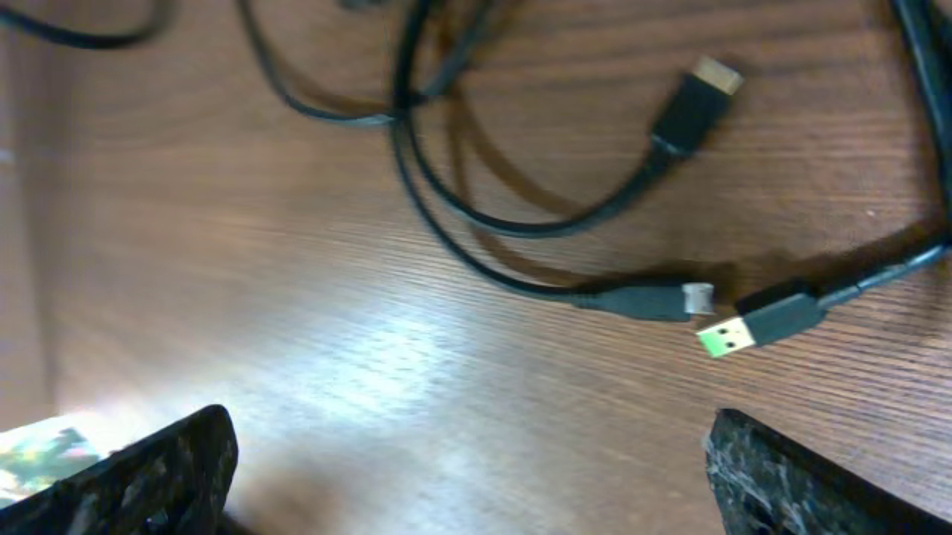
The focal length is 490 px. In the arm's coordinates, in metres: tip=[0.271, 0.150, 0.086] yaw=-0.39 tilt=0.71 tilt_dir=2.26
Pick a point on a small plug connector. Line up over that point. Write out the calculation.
Small plug connector: at (699, 104)
Where the gripper would land: (636, 340)
Gap right in the picture ≈ 0.018 m
Gap up in the picture ≈ 0.077 m
Picture right, in the arm's axes = (cos(yaw), sin(yaw)) = (cos(-0.39), sin(-0.39)) = (0.925, -0.380)
Picture up, in the arm's axes = (-sin(yaw), cos(yaw)) = (0.380, 0.925)
Move = gap right × picture right + gap up × picture up = 0.018 × (0.925, -0.380) + 0.077 × (0.380, 0.925) = (0.046, 0.064) m
New position = tip + move = (0.271, 0.150) + (0.046, 0.064) = (0.317, 0.214) m
Length of the move = √(0.046² + 0.064²) = 0.079 m
Lined up before the move (within 0.02 m)? 0.079 ≥ 0.02, so no
